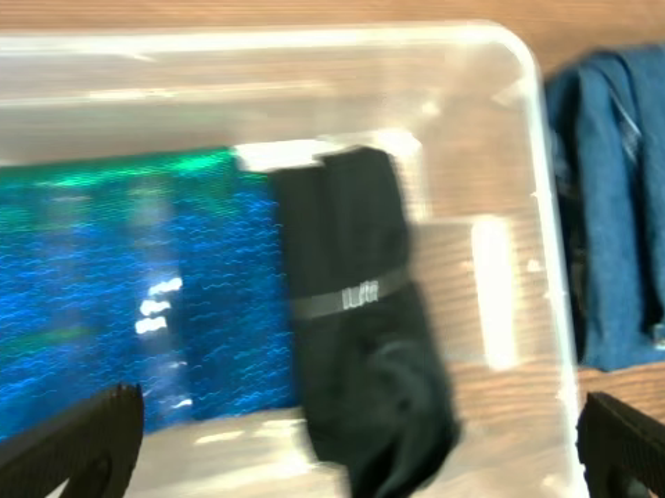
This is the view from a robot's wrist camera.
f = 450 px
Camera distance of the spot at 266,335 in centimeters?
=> 28 cm
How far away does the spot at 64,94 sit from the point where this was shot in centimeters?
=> 22 cm
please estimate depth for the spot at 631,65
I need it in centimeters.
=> 31 cm
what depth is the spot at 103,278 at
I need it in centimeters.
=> 26 cm
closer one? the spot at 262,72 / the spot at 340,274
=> the spot at 262,72
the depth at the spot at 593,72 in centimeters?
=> 31 cm
